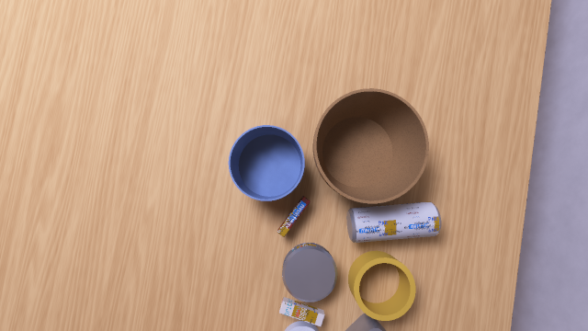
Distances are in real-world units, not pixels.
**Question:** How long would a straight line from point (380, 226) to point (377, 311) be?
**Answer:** approximately 0.130 meters

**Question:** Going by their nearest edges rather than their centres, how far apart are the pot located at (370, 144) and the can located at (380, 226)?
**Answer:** approximately 0.017 meters

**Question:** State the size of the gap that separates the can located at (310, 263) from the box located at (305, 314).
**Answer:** approximately 0.013 meters

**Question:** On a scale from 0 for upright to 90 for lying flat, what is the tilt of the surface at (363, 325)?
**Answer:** approximately 0 degrees

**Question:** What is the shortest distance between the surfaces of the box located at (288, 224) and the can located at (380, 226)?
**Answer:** approximately 0.061 meters

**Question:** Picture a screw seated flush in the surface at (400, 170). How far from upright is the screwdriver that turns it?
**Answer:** approximately 75 degrees

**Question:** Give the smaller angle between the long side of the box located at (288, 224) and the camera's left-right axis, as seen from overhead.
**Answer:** approximately 53 degrees

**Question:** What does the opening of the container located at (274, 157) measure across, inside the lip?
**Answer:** approximately 0.104 meters

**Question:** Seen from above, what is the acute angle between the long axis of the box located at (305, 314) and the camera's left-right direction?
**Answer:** approximately 18 degrees

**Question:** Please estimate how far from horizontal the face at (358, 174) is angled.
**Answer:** approximately 0 degrees

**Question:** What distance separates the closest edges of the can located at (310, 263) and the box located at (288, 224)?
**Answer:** approximately 0.026 meters

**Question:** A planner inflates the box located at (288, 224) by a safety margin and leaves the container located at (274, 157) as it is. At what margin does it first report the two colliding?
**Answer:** approximately 0.020 meters

